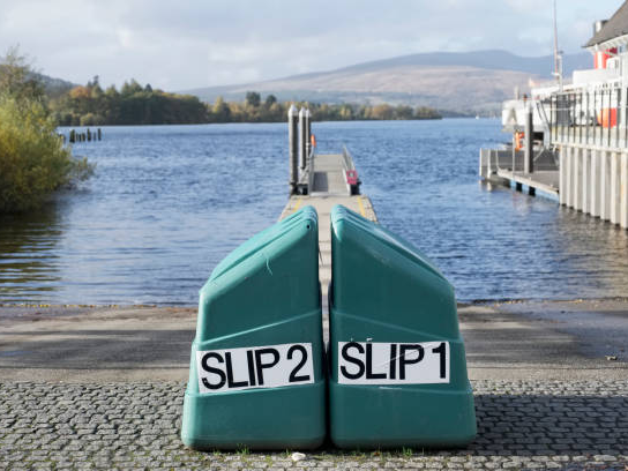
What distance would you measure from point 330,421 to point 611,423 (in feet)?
6.57

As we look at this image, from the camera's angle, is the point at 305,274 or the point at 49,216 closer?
the point at 305,274

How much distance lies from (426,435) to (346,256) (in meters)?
1.29

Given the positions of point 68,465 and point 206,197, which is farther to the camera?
point 206,197

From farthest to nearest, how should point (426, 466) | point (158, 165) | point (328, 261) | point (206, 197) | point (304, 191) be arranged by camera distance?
1. point (158, 165)
2. point (206, 197)
3. point (304, 191)
4. point (328, 261)
5. point (426, 466)

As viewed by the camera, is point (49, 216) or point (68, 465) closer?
point (68, 465)

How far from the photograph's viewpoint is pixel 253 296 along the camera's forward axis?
226 inches

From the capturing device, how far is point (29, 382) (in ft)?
24.3

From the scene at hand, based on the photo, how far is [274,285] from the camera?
5.74m

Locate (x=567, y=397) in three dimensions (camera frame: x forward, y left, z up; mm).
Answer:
(6820, -1976, -1265)

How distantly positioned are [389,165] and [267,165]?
385 inches

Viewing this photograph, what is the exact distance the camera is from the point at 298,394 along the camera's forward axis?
581 centimetres

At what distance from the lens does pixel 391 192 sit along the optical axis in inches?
1783

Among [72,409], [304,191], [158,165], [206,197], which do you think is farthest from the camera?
[158,165]

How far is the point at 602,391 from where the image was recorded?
6.96m

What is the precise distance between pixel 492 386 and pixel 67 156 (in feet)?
128

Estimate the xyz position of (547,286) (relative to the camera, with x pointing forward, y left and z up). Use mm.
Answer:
(17752, -4748, -1043)

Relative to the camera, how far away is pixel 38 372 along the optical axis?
25.7ft

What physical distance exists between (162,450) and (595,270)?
52.1ft

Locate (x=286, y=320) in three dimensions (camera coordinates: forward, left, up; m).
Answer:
(5.76, 0.18, -0.56)

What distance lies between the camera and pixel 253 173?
60.0 m

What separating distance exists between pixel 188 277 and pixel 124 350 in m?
10.1

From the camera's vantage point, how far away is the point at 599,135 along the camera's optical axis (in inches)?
1058
